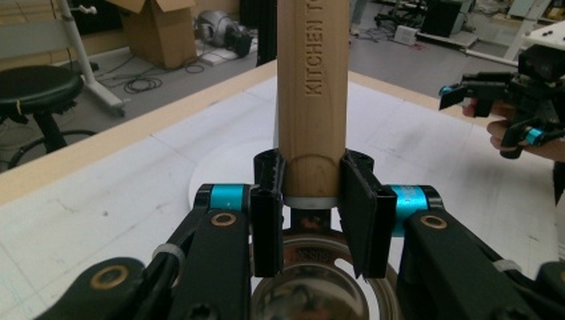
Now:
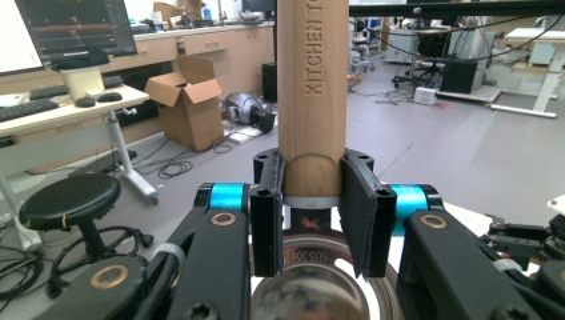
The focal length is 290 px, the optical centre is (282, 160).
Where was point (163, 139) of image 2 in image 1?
[128, 54]
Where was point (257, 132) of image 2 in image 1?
[232, 55]
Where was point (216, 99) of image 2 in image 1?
[189, 11]
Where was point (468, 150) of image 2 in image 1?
[439, 89]
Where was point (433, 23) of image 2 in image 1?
out of view
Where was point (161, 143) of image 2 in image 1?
[126, 58]
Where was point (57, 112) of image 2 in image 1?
out of view
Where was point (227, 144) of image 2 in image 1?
[199, 65]
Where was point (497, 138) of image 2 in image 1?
hidden
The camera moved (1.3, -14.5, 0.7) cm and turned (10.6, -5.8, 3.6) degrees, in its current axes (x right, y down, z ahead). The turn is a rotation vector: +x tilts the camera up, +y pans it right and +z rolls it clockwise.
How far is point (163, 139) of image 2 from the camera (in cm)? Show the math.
Match in image 1: (128, 54)
Lens distortion: small
Corrected for the turn = (128, 54) rotated by (-10.6, 5.8, -3.6) degrees = (165, 123)
Shift in y = 123 - 139 = -16 px
Pixels from centre = 123 - 160 = -37 px
Depth = (focal length × move down - pixels from centre × move ahead) / shift = (290 × (-14.5) - (-37) × 0.7) / (-16) = (-4205 - (-25.9)) / (-16) = -4179.1 / (-16) = 261.2 cm
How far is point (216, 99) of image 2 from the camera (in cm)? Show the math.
Match in image 1: (189, 11)
Lens distortion: small
Corrected for the turn = (189, 11) rotated by (-10.6, 5.8, -3.6) degrees = (219, 81)
Shift in y = 81 - 99 = -18 px
Pixels from centre = 81 - 160 = -79 px
Depth = (focal length × move down - pixels from centre × move ahead) / shift = (290 × (-14.5) - (-79) × 0.7) / (-18) = (-4205 - (-55.3)) / (-18) = -4149.7 / (-18) = 230.5 cm
